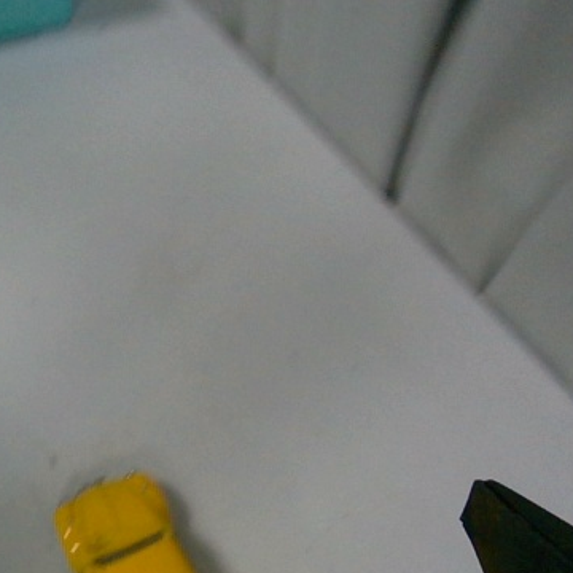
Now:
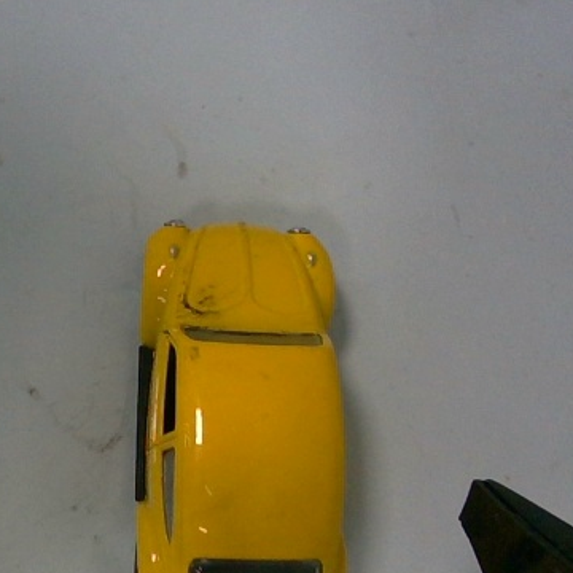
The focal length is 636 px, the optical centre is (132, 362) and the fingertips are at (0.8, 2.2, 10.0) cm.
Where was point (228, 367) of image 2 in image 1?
[124, 570]
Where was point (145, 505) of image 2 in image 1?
out of view
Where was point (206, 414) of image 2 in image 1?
out of view
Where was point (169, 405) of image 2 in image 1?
out of view
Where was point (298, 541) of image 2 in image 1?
out of view
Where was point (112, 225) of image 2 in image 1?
[27, 514]
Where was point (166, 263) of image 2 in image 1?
[69, 527]
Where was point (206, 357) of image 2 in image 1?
[111, 570]
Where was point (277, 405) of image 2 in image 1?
out of view
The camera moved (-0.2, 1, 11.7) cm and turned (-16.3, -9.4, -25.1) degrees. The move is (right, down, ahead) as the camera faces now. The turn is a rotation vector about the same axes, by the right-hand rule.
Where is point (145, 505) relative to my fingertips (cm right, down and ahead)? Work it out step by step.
Match in image 1: out of view, so can't triangulate
Depth ≈ 13.9 cm
Right of the camera = (x - centre x) · depth / focal length = (145 - 132) · 13.9 / 636 = 0.3 cm
Down from the camera = (y - centre y) · depth / focal length = (505 - 362) · 13.9 / 636 = 3.1 cm
From the fingertips = (right, down, depth) - fingertips = (0.3, 3.1, 13.9) - (0.8, 2.2, 10.0) = (-0.5, 0.9, 3.9) cm
Is that point where the fingertips would close? no
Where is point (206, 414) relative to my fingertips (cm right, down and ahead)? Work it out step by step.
Match in image 1: out of view, so can't triangulate
Depth ≈ 12.2 cm
Right of the camera = (x - centre x) · depth / focal length = (206 - 132) · 12.2 / 636 = 1.4 cm
Down from the camera = (y - centre y) · depth / focal length = (414 - 362) · 12.2 / 636 = 1.0 cm
From the fingertips = (right, down, depth) - fingertips = (1.4, 1.0, 12.2) - (0.8, 2.2, 10.0) = (0.6, -1.2, 2.2) cm
Is that point where the fingertips would close? no
